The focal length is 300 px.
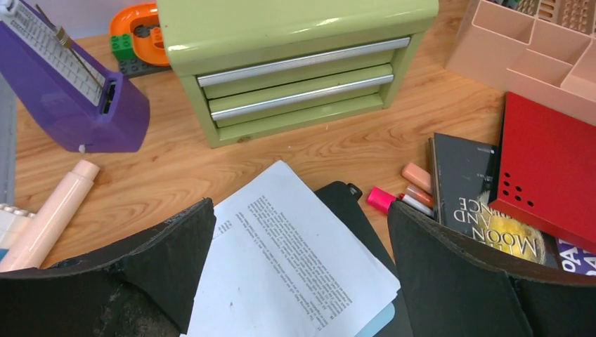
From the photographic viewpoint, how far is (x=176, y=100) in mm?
463

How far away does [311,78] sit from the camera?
0.383 m

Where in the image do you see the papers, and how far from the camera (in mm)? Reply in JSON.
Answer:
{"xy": [288, 260], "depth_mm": 347}

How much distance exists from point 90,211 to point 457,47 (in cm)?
58.0

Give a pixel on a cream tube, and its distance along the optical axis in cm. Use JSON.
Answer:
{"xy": [53, 211], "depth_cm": 35.6}

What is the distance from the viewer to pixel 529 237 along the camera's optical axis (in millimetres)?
362

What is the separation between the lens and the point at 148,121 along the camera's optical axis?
1.449ft

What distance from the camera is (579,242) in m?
0.354

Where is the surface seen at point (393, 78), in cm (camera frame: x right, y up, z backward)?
(12.2, 12.5, -40.9)

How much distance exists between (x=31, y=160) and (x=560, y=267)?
0.691 meters

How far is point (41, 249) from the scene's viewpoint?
34.5cm

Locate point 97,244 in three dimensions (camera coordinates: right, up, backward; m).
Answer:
(-0.253, -0.090, -0.369)

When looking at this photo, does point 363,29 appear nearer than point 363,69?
Yes

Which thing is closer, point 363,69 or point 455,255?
point 455,255

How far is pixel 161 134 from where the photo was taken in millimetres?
436

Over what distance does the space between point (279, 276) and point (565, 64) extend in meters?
0.510

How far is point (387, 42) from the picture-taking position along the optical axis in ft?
1.130

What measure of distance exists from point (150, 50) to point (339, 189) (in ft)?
1.190

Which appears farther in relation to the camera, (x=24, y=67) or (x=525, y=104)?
(x=525, y=104)
